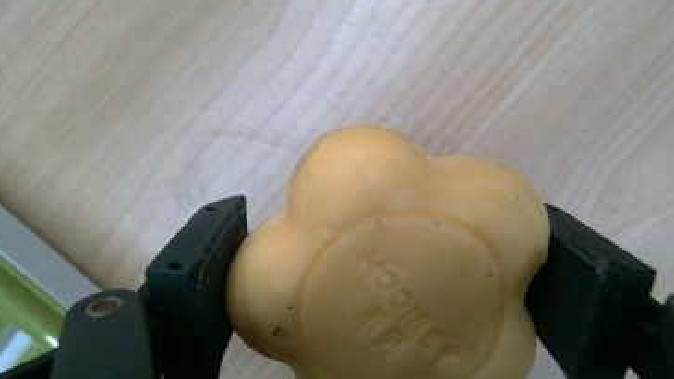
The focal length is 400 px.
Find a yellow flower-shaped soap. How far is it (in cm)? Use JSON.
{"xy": [379, 280], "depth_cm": 6.6}
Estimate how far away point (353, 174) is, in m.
0.07
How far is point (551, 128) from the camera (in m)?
0.13
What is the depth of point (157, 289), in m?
0.07
